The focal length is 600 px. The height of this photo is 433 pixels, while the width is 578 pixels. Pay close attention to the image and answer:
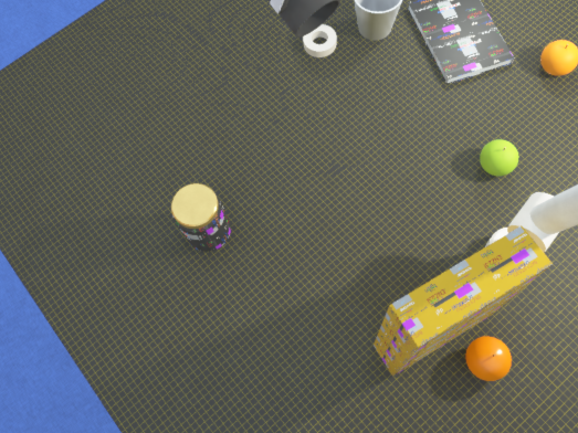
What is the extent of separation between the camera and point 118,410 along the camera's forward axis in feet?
3.057

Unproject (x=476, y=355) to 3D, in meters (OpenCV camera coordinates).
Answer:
(0.272, 0.200, 0.877)

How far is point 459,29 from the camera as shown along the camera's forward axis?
1123 millimetres

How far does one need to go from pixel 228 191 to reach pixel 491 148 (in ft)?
1.483

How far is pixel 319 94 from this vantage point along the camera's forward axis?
111.2 cm

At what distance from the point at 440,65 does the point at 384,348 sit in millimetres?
548

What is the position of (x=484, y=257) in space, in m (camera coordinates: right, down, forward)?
(0.224, 0.047, 0.690)

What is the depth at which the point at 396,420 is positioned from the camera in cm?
90.2

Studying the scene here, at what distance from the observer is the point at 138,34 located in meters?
1.190

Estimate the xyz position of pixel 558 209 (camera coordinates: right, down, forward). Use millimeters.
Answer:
(333, -9, 745)

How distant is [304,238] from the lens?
1.013 m

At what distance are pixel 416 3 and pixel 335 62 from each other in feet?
0.650

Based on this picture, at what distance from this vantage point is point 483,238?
99.3cm

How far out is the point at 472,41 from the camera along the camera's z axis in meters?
1.111

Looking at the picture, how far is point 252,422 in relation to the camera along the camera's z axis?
35.95 inches

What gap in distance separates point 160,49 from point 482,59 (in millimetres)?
618
